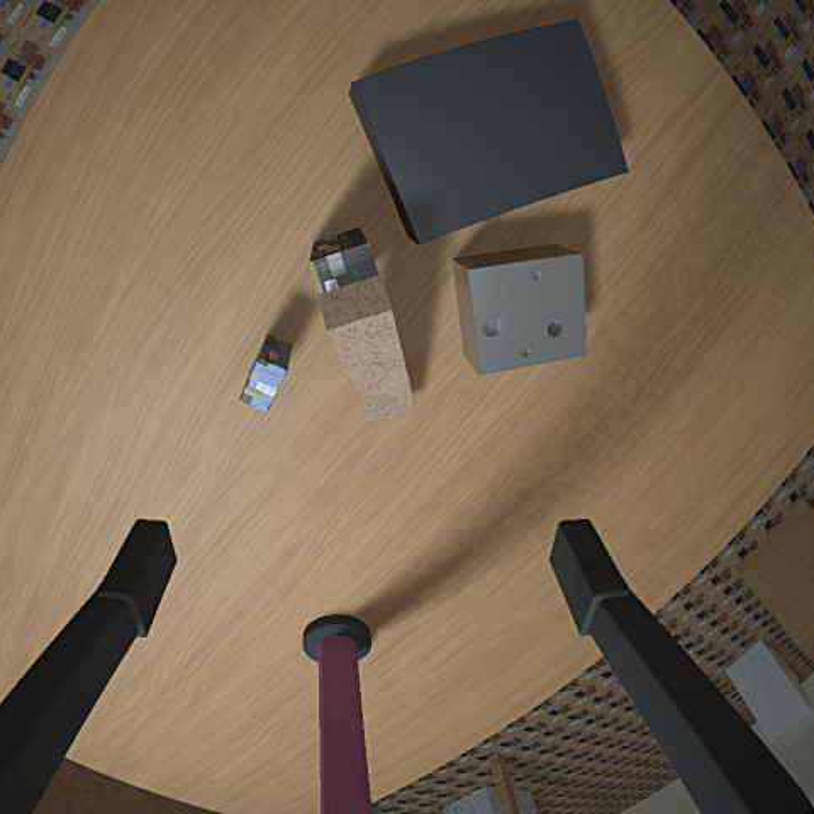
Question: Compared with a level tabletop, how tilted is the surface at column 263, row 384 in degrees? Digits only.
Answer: 0

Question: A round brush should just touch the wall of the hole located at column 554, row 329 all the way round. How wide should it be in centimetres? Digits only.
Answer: 1.4

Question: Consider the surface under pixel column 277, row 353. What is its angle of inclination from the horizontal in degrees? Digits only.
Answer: 90

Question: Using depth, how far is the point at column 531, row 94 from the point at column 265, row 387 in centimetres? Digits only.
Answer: 31.3

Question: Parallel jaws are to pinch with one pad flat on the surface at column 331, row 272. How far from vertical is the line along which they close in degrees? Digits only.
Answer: 0

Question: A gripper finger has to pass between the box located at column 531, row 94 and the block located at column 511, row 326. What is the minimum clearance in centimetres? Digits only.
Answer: 3.3

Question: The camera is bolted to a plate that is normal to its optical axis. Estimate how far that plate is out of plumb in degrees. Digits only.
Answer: 63

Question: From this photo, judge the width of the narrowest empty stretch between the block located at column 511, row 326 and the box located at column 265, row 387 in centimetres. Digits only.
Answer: 15.4

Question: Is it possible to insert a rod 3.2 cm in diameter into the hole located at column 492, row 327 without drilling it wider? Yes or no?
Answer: no

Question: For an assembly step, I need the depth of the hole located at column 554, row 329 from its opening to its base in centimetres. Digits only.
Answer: 1.2

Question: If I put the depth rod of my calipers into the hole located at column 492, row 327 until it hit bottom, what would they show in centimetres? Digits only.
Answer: 0.7

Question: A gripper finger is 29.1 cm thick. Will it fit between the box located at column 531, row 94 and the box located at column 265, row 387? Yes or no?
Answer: no

